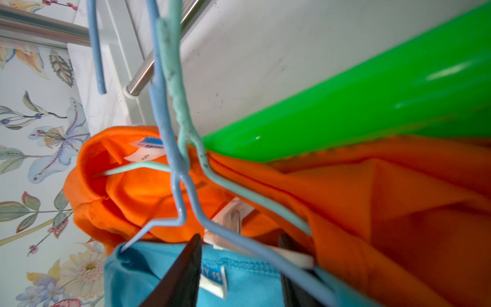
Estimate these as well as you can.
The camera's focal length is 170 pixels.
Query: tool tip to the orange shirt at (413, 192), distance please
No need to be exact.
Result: 0.08 meters
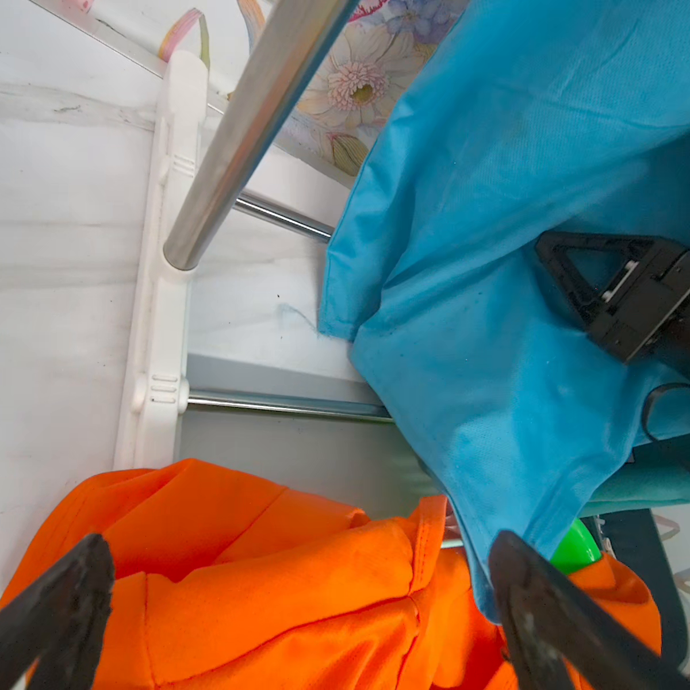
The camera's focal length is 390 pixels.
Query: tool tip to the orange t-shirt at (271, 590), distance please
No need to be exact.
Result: 0.07 meters
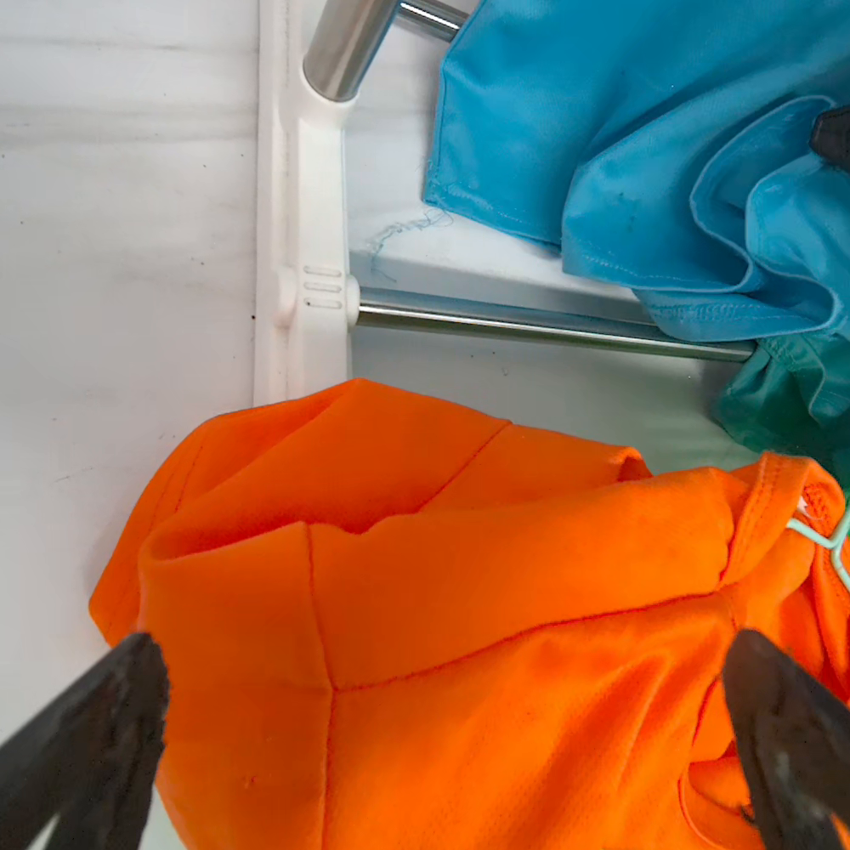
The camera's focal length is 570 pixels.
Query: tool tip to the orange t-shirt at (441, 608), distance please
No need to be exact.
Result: 0.03 meters
